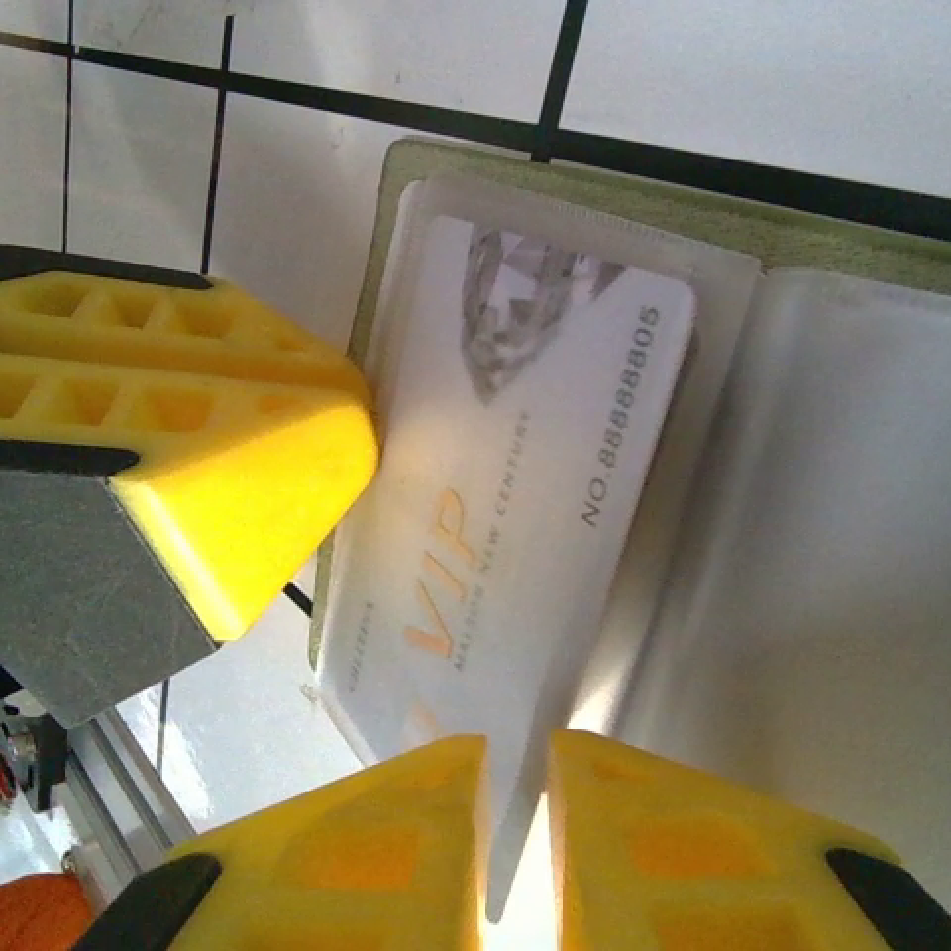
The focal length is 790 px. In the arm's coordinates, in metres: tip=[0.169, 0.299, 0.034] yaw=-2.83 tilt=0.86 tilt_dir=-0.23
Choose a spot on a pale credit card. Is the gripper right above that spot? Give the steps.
Pale credit card: pixel (528, 377)
Spot straight below the gripper: (630, 720)
Offset right in the image ≈ -0.011 m
Offset up in the image ≈ 0.048 m
Image right, in the arm's axes = (cos(yaw), sin(yaw)) = (cos(-2.83), sin(-2.83)) = (-0.952, -0.307)
Image up, in the arm's axes = (-sin(yaw), cos(yaw)) = (0.307, -0.952)
Move = offset right · image right + offset up · image up = -0.011 · (-0.952, -0.307) + 0.048 · (0.307, -0.952) = (0.025, -0.042) m
Target = tip + move = (0.169, 0.299) + (0.025, -0.042) = (0.194, 0.257) m
Length of the move = √(0.025² + (-0.042)²) = 0.049 m
Lined up (within 0.02 m)? 0.049 ≥ 0.02, so no
